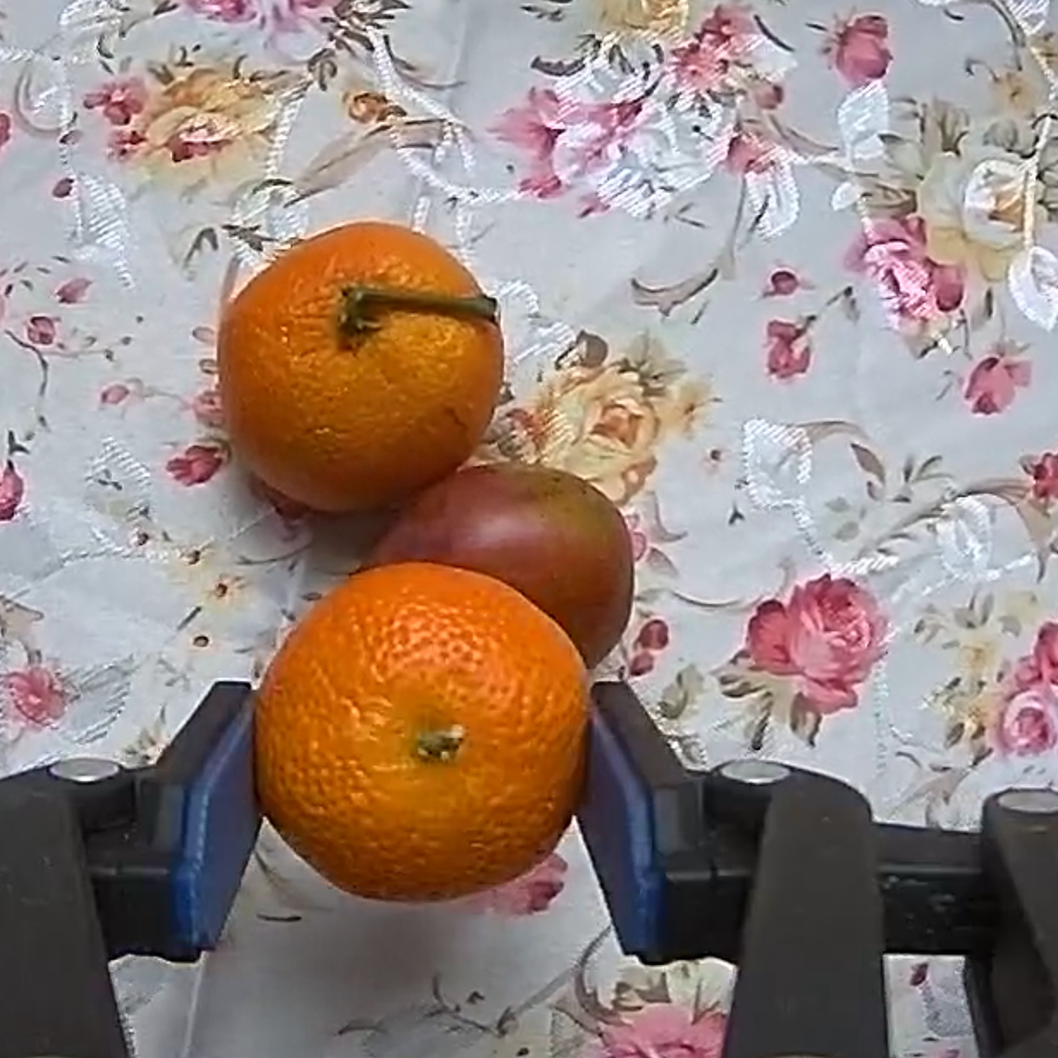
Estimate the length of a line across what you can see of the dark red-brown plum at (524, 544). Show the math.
True size ~ 3.4 cm
Edge pixels: (418, 497), (634, 594)
Apparent size = sqrt((634 - 418)**2 + (594 - 497)**2) = 237 px
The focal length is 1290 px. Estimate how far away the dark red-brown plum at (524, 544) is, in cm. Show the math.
Depth = focal length * true size / apparent size = 1290 * 3.4 / 237 = 18.5 cm
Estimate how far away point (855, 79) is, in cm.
23.2
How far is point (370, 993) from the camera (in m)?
0.18
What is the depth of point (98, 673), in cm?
19.2
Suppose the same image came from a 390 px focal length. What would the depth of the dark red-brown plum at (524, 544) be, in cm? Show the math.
Depth = focal length * true size / apparent size = 390 * 3.4 / 237 = 5.6 cm
